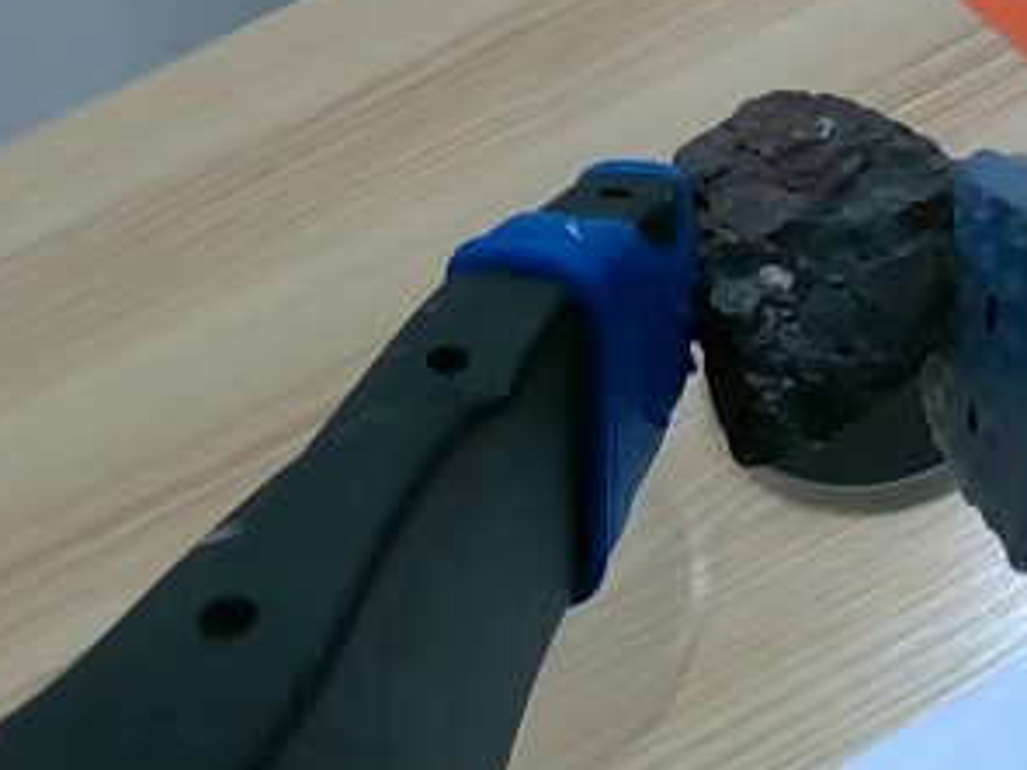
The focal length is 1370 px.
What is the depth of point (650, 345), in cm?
13.3
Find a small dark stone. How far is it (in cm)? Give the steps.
Location: (820, 199)
Endpoints: (695, 286), (953, 257)
Apparent size = sqrt((953 - 695)^2 + (286 - 257)^2) = 260 px
Actual size: about 2.7 cm
Depth = focal length * actual size / apparent size = 1370 * 2.7 / 260 = 14.2 cm
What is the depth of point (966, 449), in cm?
14.6
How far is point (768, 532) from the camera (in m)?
0.34
